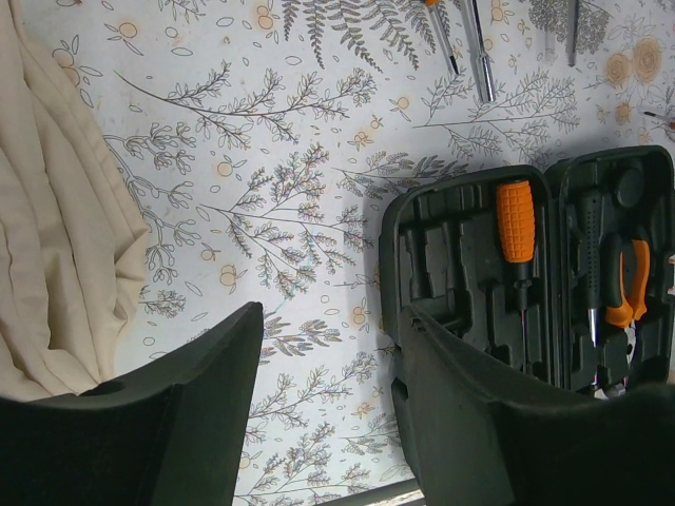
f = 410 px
<question>Distance between the spot at (41, 408) and the spot at (642, 258) please
Answer in metres.</question>
<answer>0.457 m.</answer>
<question>Depth reading at the spot at (384, 114)? Answer in metres.</question>
<answer>0.287 m.</answer>
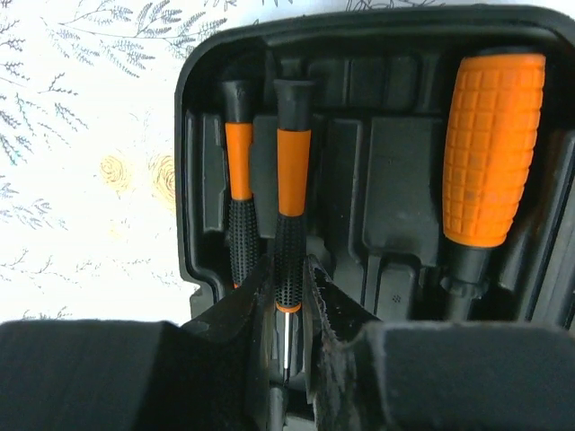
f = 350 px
<question>Distance between the spot at (195, 215) and the spot at (301, 369) please
Answer in metres.</question>
<answer>0.093 m.</answer>
<question>Depth reading at the spot at (356, 263)? Answer in metres.</question>
<answer>0.148 m.</answer>
